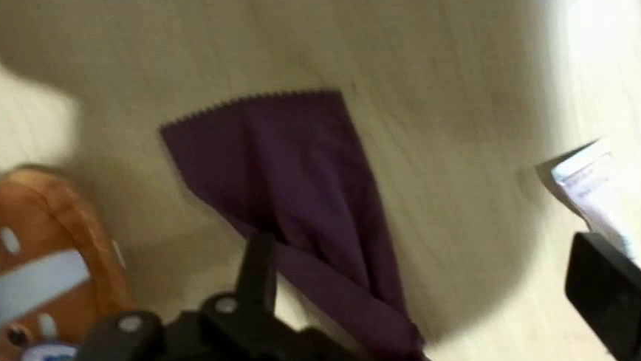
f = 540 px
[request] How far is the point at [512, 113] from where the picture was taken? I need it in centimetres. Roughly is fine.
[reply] 25cm from the camera.
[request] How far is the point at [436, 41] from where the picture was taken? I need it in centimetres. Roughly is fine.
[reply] 24cm from the camera.
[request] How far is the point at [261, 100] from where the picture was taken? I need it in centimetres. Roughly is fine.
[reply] 26cm from the camera.
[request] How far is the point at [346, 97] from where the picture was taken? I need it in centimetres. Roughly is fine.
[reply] 25cm from the camera.
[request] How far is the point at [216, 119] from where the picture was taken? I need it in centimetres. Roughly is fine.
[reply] 26cm from the camera.
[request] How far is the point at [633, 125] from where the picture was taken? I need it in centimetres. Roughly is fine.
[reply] 25cm from the camera.
